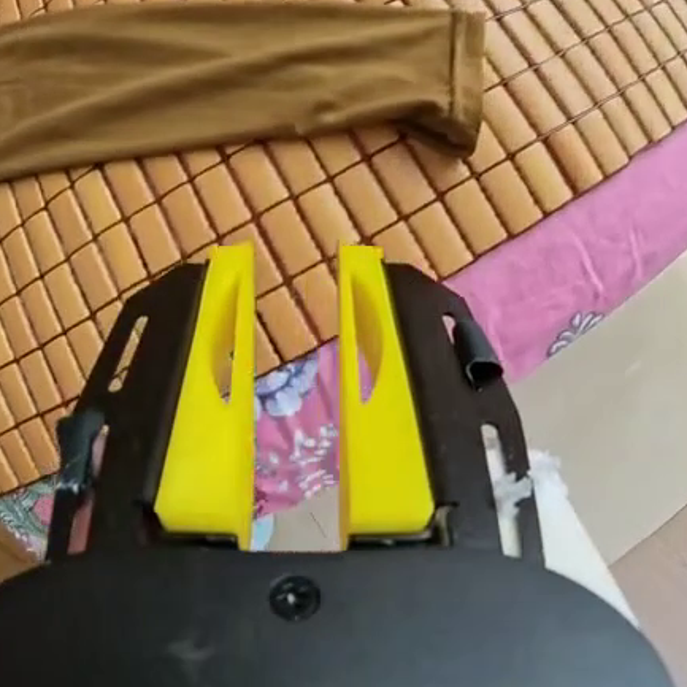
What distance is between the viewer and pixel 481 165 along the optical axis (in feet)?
0.781

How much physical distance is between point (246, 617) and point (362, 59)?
0.898 ft

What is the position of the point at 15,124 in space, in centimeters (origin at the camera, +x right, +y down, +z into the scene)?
(-23.6, -14.7, 23.4)

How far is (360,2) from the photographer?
224 mm

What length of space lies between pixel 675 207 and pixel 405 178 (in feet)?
0.620

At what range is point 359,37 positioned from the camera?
0.742 feet

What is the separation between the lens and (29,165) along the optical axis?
0.235m

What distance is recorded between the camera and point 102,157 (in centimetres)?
23.8

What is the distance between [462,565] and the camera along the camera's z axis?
0.054 metres

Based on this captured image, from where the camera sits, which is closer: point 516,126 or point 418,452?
point 418,452

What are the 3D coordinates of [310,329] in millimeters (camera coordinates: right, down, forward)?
(-19, -8, 253)

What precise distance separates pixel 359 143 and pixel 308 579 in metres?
0.237

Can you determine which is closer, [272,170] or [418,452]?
[418,452]

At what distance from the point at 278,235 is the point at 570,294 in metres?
0.180

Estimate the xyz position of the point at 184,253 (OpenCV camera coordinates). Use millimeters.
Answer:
(-96, -53, 253)

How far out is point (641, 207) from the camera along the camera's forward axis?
0.241 metres

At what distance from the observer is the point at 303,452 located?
0.271 metres

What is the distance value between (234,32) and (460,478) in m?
0.282

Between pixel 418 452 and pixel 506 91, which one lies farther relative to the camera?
pixel 506 91

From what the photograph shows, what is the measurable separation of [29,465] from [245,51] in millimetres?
320

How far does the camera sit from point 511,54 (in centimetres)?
22.7
